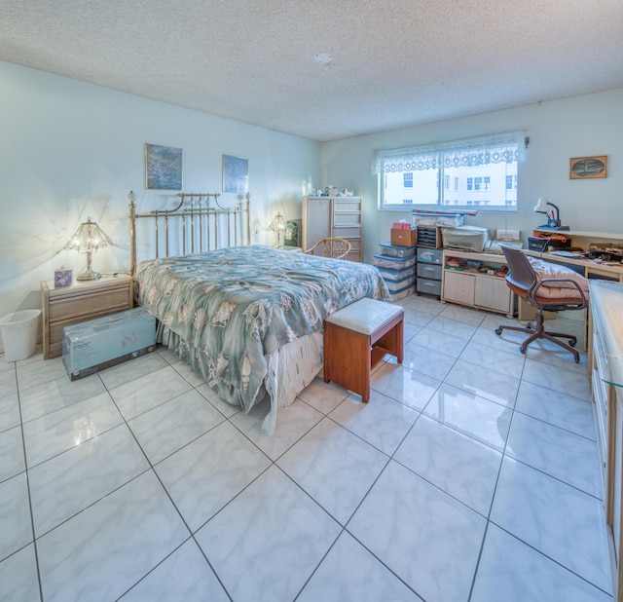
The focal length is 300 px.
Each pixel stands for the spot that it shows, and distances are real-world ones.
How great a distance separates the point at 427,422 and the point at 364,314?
793 mm

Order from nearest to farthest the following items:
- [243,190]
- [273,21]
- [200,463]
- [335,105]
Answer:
[200,463], [273,21], [335,105], [243,190]

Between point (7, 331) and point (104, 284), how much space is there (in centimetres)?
77

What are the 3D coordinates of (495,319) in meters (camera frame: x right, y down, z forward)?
(2.10, 0.21, 3.45)

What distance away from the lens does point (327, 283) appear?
2.29 metres

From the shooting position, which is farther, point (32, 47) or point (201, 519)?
point (32, 47)

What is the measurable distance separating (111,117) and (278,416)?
3.34 m

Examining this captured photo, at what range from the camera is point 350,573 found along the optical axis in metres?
1.09

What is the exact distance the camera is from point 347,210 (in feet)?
16.6

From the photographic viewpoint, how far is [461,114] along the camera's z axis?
383cm

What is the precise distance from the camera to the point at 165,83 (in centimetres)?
288

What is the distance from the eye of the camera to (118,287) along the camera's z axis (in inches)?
114

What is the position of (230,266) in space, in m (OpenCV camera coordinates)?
(-0.76, -0.32, 2.85)

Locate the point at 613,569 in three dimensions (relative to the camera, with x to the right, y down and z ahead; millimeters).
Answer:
(1046, 928, 1050)

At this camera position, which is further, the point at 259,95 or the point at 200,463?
the point at 259,95

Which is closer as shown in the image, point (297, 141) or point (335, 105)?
point (335, 105)

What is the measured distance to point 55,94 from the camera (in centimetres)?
270

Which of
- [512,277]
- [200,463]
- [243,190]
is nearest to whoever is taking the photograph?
[200,463]

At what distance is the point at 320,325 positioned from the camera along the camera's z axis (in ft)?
7.18

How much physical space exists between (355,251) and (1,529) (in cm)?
485

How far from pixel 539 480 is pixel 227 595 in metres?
1.43

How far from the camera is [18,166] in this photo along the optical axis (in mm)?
2586

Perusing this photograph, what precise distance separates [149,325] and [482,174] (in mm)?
4278
